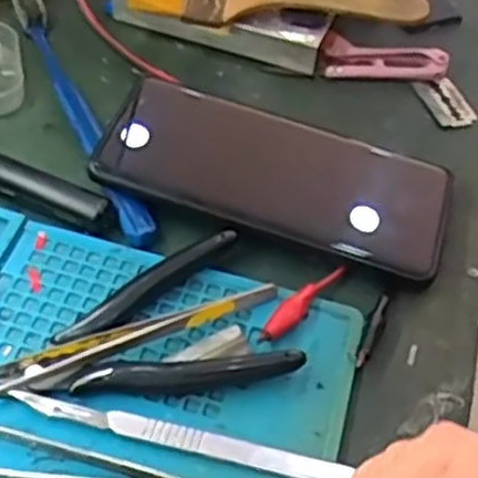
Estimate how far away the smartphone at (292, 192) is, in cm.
38.8
